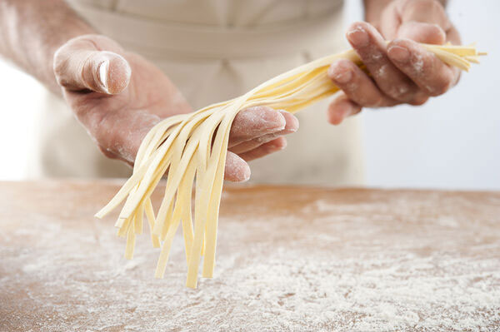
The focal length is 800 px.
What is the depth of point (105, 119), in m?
0.649
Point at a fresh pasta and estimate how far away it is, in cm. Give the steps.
Position in the image: (206, 161)
Edge pixels: (119, 230), (472, 47)
Span in pixels = √((472 − 119)² + (230 − 47)²) = 398 px
Physical span ≈ 28.0 cm
Distance = focal length × physical span / span in pixels = 800 × 28.0 / 398 = 56.3 cm
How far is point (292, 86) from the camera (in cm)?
64.7
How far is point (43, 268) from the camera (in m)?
0.639
